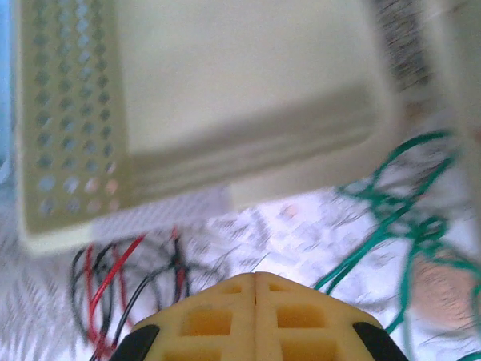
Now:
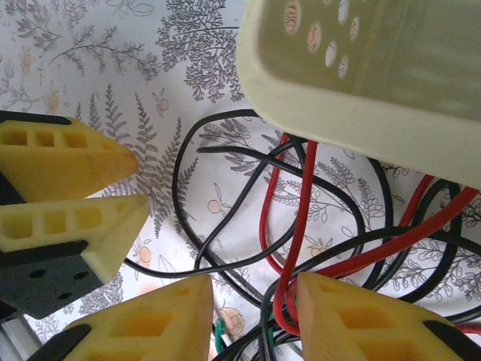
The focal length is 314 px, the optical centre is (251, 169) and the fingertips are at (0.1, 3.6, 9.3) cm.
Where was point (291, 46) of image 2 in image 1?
[56, 217]
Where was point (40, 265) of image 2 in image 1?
out of view
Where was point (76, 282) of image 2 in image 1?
out of view
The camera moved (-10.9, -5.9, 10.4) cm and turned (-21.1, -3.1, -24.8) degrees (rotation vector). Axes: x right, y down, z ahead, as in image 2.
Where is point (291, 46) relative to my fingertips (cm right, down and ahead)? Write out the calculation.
Match in image 1: (56, 217)
Lens distortion: small
Without the rotation = (56, 217) rotated by (21.1, 3.1, 24.8) degrees = (91, 17)
Disparity in x = 91 − 291 = -200 px
Pixels from centre = 91 − 251 = -160 px
Depth = (focal length × move right − pixels from centre × move ahead) / disparity = (314 × (-10.9) − (-160) × 10.4) / (-200) = (-3422.6 − (-1664)) / (-200) = -1758.6 / (-200) = 8.8 cm
Right of the camera = (x − centre x) × depth / focal length = (291 − 251) × 8.8 / 314 = 1.1 cm
Down from the camera = (y − centre y) × depth / focal length = (46 − 169) × 8.8 / 314 = -3.4 cm
Offset = (right, down, depth) − fingertips = (1.1, -3.4, 8.8) − (0.1, 3.6, 9.3) = (1.0, -7.0, -0.5) cm
Between the fingers? no
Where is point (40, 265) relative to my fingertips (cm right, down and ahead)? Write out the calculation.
Match in image 1: out of view, so can't triangulate
Depth by eye ≈ 10.9 cm
Right of the camera = (x − centre x) × depth / focal length = (40 − 251) × 10.9 / 314 = -7.3 cm
Down from the camera = (y − centre y) × depth / focal length = (265 − 169) × 10.9 / 314 = 3.3 cm
Offset = (right, down, depth) − fingertips = (-7.3, 3.3, 10.9) − (0.1, 3.6, 9.3) = (-7.4, -0.3, 1.6) cm
Between the fingers? no
